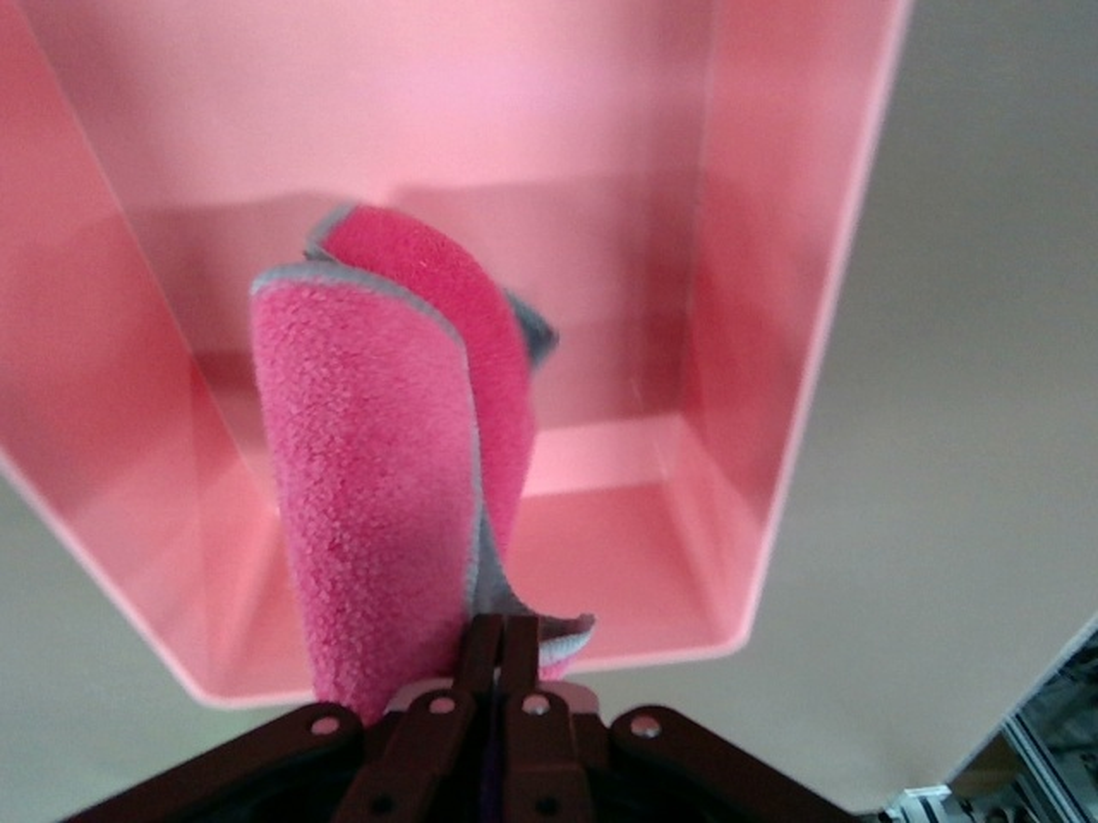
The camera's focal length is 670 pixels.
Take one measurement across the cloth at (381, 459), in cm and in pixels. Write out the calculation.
Real size ~ 8.0 cm
Opposite edges: (274, 479), (532, 433)
Size in the image = sqrt((532 - 274)**2 + (479 - 433)**2) = 262 px
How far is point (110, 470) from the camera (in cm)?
23.3
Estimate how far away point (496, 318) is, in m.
0.207
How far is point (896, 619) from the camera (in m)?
0.493
